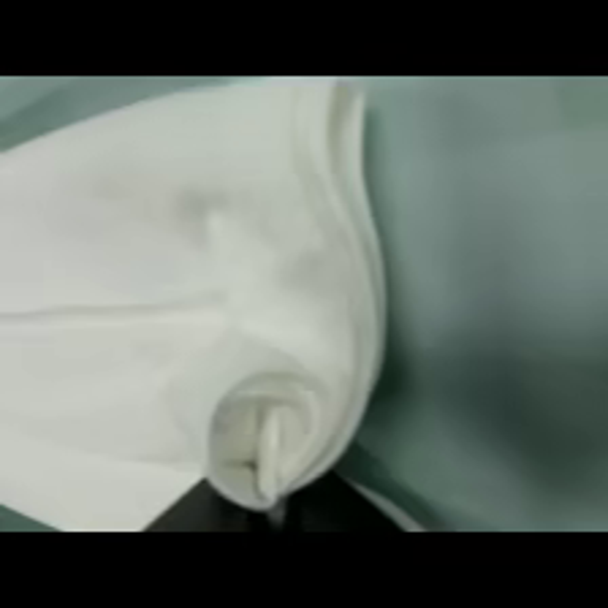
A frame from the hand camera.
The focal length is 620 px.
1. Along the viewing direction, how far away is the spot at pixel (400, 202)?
The depth is 148 millimeters.
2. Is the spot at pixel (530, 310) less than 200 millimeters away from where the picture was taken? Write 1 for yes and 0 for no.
1
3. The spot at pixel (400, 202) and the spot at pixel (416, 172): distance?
My estimate is 9 millimeters.
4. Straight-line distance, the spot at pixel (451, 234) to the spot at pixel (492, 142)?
That's roughly 23 millimeters.
